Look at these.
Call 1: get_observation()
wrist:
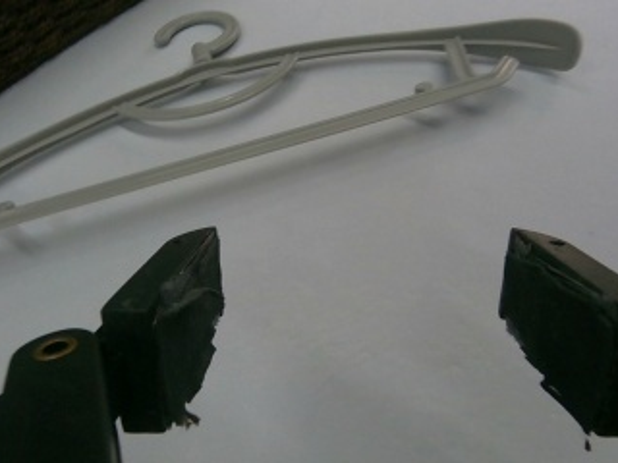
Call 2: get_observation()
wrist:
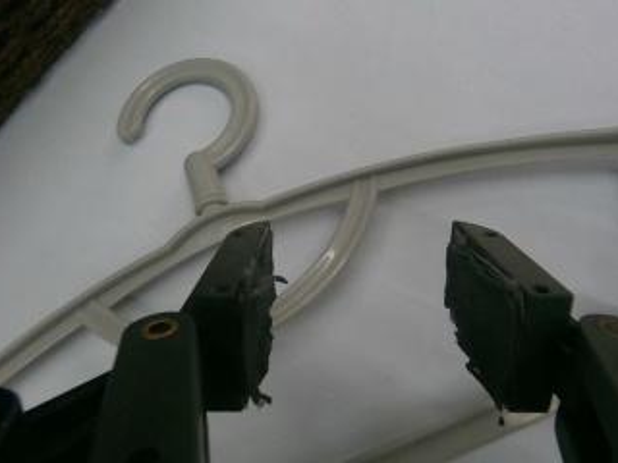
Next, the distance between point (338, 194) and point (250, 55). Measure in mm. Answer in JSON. {"result_mm": 86}
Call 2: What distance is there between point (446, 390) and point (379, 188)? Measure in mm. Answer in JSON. {"result_mm": 73}
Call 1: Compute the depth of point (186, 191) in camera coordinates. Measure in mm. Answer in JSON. {"result_mm": 235}
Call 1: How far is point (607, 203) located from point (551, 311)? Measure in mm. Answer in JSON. {"result_mm": 160}
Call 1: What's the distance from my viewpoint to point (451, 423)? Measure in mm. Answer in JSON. {"result_mm": 159}
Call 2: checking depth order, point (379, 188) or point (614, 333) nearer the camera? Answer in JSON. {"result": "point (614, 333)"}
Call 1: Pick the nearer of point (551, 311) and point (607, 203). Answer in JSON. {"result": "point (551, 311)"}
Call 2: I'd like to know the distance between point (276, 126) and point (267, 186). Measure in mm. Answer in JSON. {"result_mm": 28}
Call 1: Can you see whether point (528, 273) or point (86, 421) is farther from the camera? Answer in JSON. {"result": "point (528, 273)"}
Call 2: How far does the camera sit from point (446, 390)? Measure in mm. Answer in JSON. {"result_mm": 137}
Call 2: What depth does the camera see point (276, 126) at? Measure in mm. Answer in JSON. {"result_mm": 180}
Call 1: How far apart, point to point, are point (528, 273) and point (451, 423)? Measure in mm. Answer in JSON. {"result_mm": 98}
